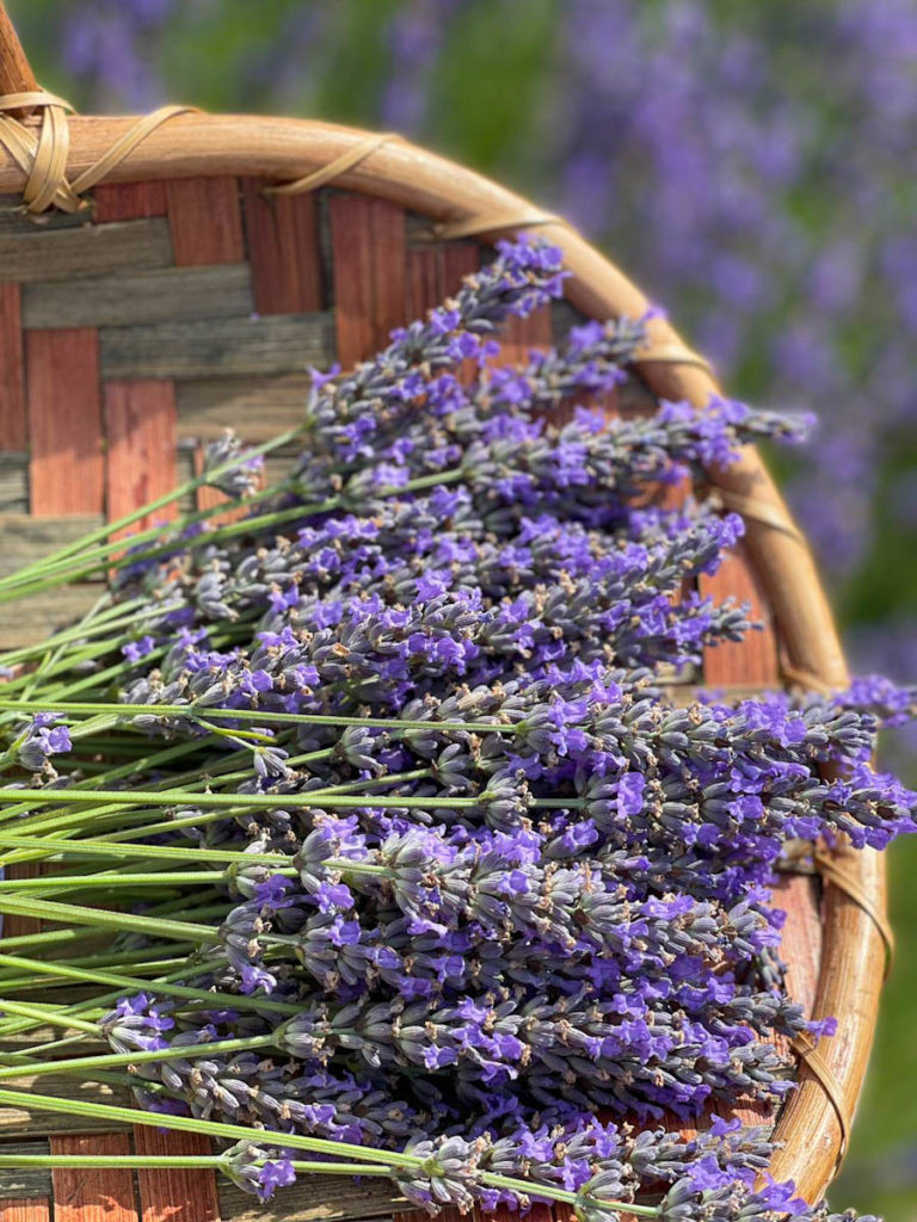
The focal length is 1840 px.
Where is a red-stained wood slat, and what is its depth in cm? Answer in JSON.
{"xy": [65, 420], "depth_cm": 39.5}
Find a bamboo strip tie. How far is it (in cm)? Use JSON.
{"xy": [826, 1086], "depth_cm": 35.3}
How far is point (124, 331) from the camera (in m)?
0.395
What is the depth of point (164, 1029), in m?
0.324
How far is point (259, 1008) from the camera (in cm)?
32.2
